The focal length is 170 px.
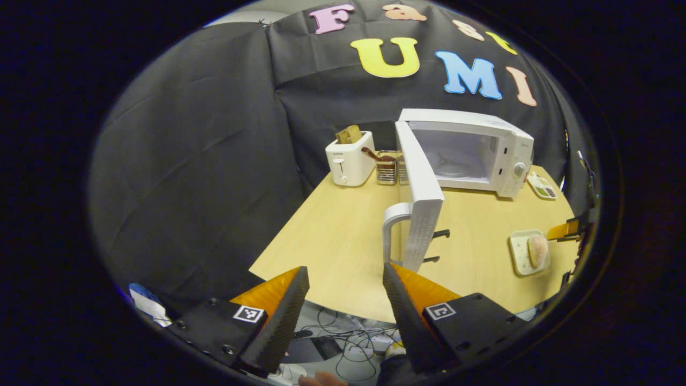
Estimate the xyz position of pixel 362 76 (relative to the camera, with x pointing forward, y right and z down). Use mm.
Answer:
(694, 98, -714)

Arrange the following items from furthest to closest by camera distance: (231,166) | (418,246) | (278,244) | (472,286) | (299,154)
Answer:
1. (299,154)
2. (231,166)
3. (278,244)
4. (472,286)
5. (418,246)

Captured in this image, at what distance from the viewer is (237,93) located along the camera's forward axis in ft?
1.84

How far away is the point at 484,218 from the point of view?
1.243 feet

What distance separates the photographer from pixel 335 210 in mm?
557

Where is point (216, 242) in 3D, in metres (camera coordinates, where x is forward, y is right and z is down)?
(0.556, -0.545, 0.230)

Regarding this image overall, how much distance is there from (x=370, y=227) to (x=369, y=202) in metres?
0.12

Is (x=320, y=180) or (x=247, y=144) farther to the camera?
(x=320, y=180)

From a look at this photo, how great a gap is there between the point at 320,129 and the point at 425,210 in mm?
939

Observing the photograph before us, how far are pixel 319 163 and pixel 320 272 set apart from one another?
2.826 feet

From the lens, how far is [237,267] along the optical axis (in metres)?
0.64

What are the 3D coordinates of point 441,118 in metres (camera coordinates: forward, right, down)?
(0.405, 0.294, -0.261)

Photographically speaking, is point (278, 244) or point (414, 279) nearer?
point (414, 279)

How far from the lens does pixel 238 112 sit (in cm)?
60.4

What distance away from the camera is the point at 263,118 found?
749 mm

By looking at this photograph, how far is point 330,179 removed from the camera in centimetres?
75.1

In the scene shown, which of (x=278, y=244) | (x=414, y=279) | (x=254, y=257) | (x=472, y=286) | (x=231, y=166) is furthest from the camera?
(x=254, y=257)

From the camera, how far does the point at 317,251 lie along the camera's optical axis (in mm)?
422

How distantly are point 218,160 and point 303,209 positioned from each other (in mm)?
445

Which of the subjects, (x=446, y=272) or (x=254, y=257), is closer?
(x=446, y=272)

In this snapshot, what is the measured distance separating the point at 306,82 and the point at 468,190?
100.1cm

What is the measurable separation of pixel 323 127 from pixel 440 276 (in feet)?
3.20

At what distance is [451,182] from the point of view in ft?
1.62
